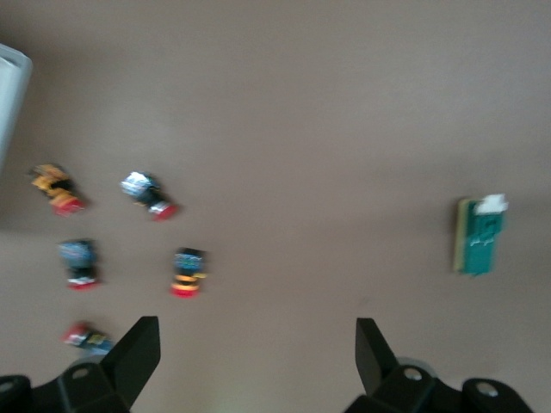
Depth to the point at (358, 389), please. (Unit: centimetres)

61.1cm

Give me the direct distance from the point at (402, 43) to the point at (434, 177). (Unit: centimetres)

21.4cm

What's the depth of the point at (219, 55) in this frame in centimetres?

49.6cm

